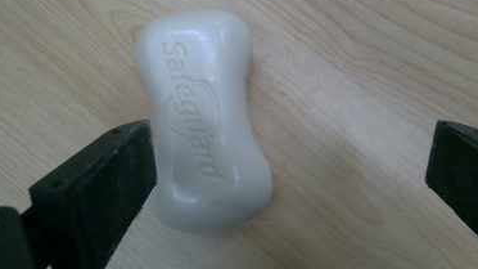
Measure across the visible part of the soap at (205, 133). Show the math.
Actual size ≈ 8.9 cm
Edges: (193, 10), (216, 228)
Size in pixels = sqrt((216 - 193)^2 + (228 - 10)^2) = 219 px
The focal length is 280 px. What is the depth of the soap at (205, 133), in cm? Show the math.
Distance = focal length * actual size / size in pixels = 280 * 8.9 / 219 = 11.4 cm
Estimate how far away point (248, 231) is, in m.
0.131
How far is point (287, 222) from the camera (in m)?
0.131
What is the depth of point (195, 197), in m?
0.104
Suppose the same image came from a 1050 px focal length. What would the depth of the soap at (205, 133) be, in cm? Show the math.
Distance = focal length * actual size / size in pixels = 1050 * 8.9 / 219 = 42.7 cm
